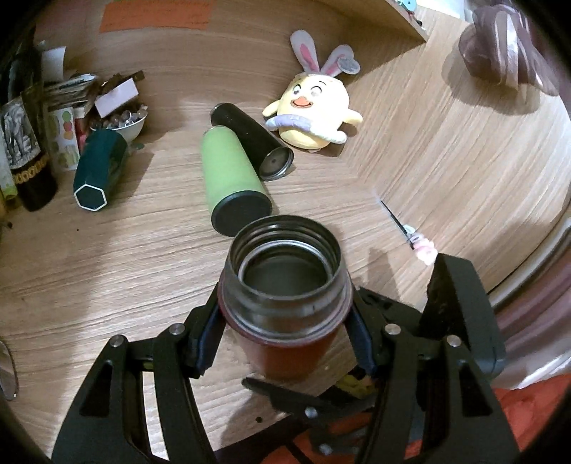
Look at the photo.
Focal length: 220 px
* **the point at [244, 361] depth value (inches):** 6.3
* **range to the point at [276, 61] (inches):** 15.0
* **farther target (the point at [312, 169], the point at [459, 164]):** point at [312, 169]
